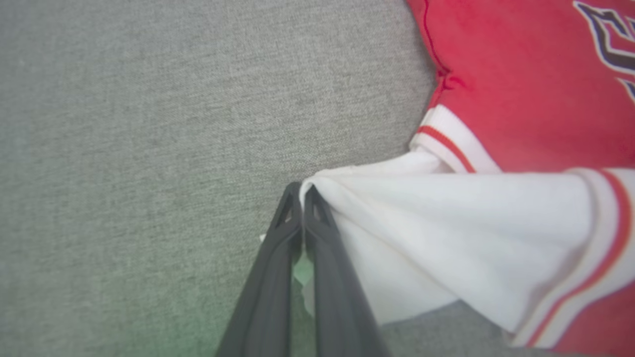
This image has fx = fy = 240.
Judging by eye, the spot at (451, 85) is 0.106 m from the camera.
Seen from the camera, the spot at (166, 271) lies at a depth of 0.094 m.
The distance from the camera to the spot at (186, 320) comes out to 0.090 m.
